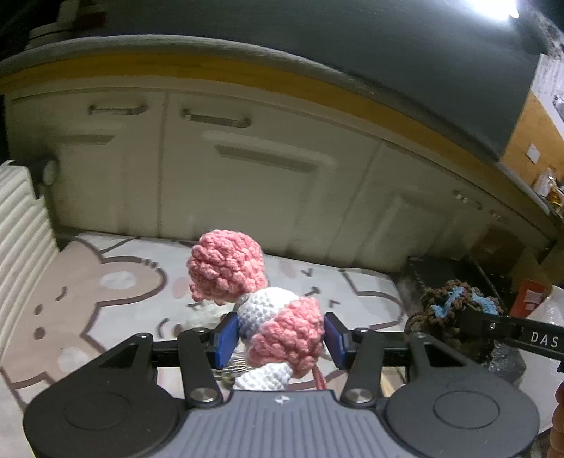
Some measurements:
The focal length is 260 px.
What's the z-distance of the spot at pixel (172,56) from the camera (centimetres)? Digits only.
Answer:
24.4
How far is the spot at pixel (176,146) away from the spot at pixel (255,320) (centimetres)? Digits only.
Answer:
34.9
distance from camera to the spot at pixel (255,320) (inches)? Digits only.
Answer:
5.2
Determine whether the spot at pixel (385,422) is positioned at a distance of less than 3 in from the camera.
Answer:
Yep.
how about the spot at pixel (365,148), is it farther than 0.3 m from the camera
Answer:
Yep.
